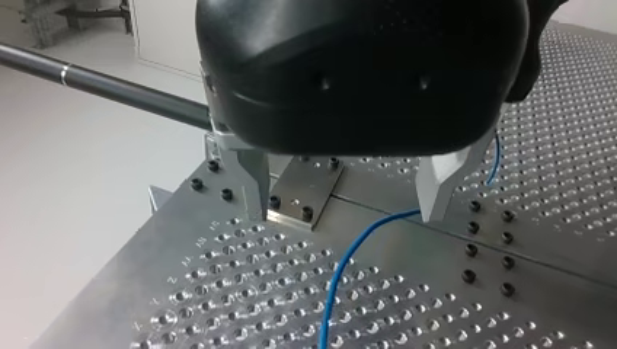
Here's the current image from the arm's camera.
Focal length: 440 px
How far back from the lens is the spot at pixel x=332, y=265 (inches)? around 13.6in
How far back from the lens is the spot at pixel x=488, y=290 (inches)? around 13.6in
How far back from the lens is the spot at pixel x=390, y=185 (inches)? around 16.9in
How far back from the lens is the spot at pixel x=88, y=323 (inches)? around 11.1in
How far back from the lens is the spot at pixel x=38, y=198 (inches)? around 55.0in
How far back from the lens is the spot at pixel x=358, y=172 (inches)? around 17.3in
